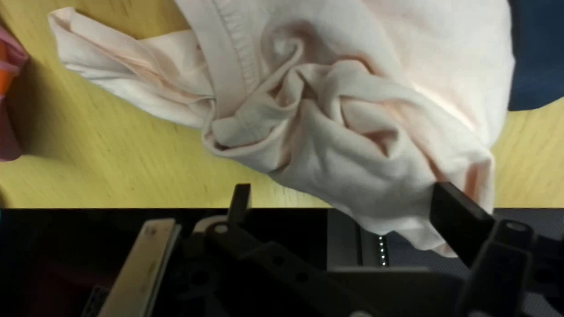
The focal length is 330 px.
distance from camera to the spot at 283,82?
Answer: 170 millimetres
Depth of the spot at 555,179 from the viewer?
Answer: 246 millimetres
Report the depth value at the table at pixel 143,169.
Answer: 298 millimetres
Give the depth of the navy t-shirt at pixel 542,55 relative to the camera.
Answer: 176 millimetres
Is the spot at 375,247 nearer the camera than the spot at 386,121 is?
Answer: no
